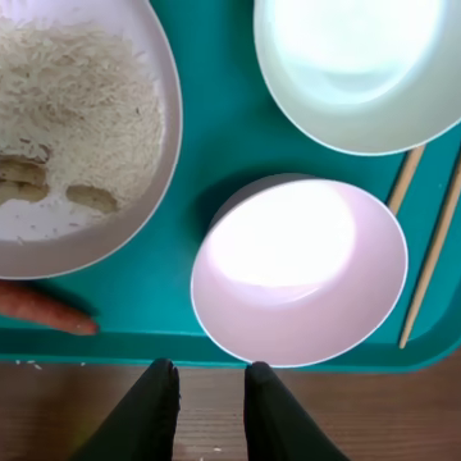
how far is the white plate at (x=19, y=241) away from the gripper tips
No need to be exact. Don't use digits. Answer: nineteen centimetres
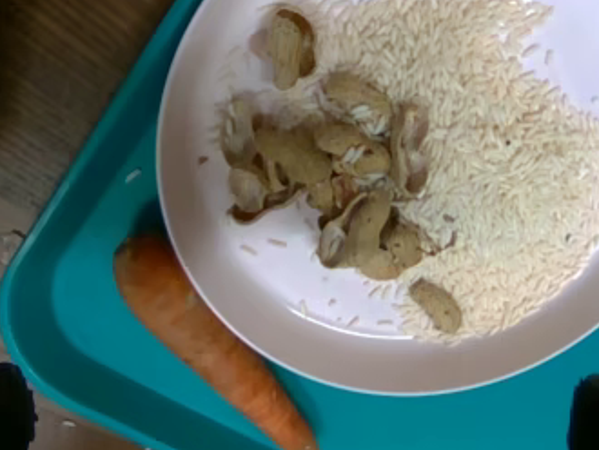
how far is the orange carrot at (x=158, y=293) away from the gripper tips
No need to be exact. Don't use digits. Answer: eleven centimetres
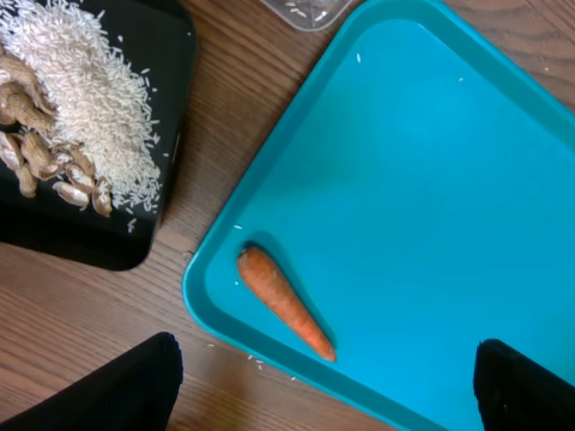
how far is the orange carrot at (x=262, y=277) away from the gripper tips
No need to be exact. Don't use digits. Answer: twenty-one centimetres
